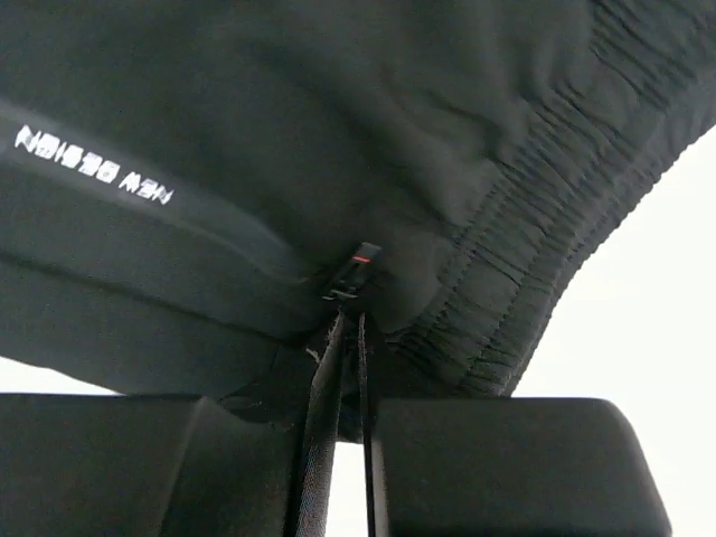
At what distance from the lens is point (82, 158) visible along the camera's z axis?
102 millimetres

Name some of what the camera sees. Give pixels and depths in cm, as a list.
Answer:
- gathered elastic waistband [537,224]: 14.6 cm

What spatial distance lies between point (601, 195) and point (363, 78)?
0.088m

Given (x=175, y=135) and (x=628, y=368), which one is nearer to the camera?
(x=175, y=135)

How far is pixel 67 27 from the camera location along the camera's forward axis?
0.095 meters

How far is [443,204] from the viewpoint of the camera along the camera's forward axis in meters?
0.134

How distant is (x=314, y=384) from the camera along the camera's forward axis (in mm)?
91

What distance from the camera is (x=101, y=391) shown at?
12.9 centimetres

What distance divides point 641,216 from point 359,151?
0.124 meters

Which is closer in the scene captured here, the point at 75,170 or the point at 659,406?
the point at 75,170

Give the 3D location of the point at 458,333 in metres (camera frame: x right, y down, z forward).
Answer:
(0.030, 0.023, 0.148)

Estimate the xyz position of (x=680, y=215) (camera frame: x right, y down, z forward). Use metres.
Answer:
(0.132, -0.021, 0.183)

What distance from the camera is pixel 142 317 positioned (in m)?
0.120

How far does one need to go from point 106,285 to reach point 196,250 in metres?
0.025

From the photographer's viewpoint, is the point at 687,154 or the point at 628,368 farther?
the point at 628,368

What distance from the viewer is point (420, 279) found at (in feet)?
0.457

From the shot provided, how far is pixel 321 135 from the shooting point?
0.398 feet

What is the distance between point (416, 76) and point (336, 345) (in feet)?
0.261
